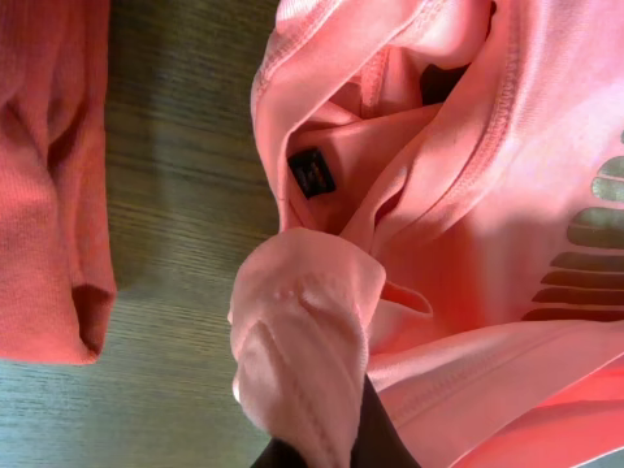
Verify: the spot at column 160, row 394 has smaller depth from the camera than the spot at column 420, row 112. Reply YES or NO.
NO
Quick one: depth of the spot at column 351, row 380 (centimetres)?
The depth at the spot at column 351, row 380 is 7.8 cm.
distance camera the spot at column 12, row 393
Measure in centimetres.
The spot at column 12, row 393 has a depth from the camera of 19.9 cm.
Which is the closer of the two, the spot at column 494, row 337 or the spot at column 599, row 384?
Between the spot at column 494, row 337 and the spot at column 599, row 384, the lens is nearest to the spot at column 494, row 337.
What's the spatial distance between the spot at column 351, row 380 and the spot at column 160, row 102 (centimetres)?
Taking depth into account, the spot at column 351, row 380 and the spot at column 160, row 102 are 10.6 cm apart.
